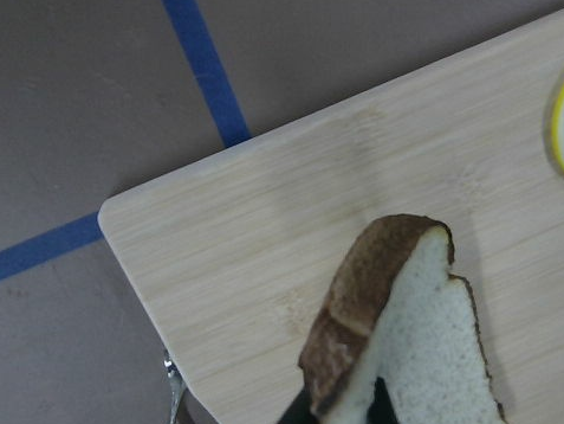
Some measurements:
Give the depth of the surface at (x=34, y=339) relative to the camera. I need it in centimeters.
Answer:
approximately 20.8 centimeters
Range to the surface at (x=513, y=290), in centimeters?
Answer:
approximately 21.3 centimeters
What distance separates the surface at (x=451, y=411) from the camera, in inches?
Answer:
approximately 6.7 inches
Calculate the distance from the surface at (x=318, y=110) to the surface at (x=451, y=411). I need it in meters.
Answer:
approximately 0.109 meters
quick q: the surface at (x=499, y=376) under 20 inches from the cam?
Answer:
yes
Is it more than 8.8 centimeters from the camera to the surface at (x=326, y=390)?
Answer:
yes
